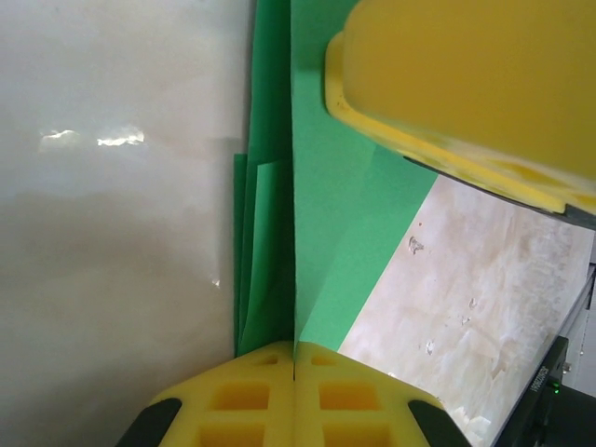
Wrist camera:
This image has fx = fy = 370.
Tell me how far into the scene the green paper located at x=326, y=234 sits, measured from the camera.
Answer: Around 3 inches
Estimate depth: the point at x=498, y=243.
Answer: Around 8 inches
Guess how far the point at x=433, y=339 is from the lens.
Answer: Around 6 inches
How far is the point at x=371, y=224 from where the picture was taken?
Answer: Around 4 inches
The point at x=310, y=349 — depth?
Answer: Around 3 inches
